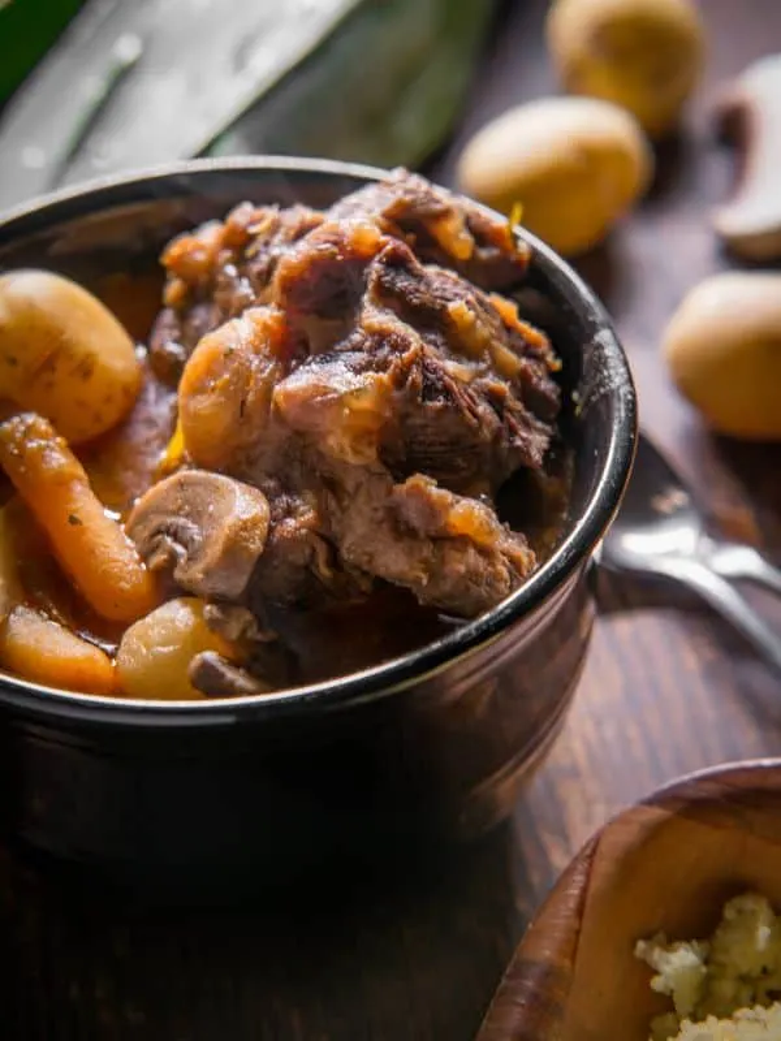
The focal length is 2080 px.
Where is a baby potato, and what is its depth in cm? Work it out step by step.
Pixel: (560, 168)
Opposite edges: (458, 163), (651, 173)
Size in the image = sqrt((651 - 458)**2 + (173 - 163)**2) = 193 px
True size ~ 5.4 cm
Distance from the camera = focal length * true size / size in the image = 2080 * 5.4 / 193 = 58.2 cm
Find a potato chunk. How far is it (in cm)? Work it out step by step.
Pixel: (165, 651)
Opposite edges: (128, 696), (203, 605)
Size in the image = sqrt((203 - 128)**2 + (696 - 605)**2) = 118 px
True size ~ 2.0 cm
Distance from the camera = focal length * true size / size in the image = 2080 * 2.0 / 118 = 35.3 cm
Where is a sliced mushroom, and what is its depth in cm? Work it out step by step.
Pixel: (202, 531)
Opposite edges: (136, 505), (259, 554)
Size in the image = sqrt((259 - 136)**2 + (554 - 505)**2) = 132 px
True size ~ 2.3 cm
Distance from the camera = focal length * true size / size in the image = 2080 * 2.3 / 132 = 36.2 cm
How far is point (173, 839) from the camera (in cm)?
36.7
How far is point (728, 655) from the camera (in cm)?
48.5
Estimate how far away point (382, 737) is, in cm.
35.5
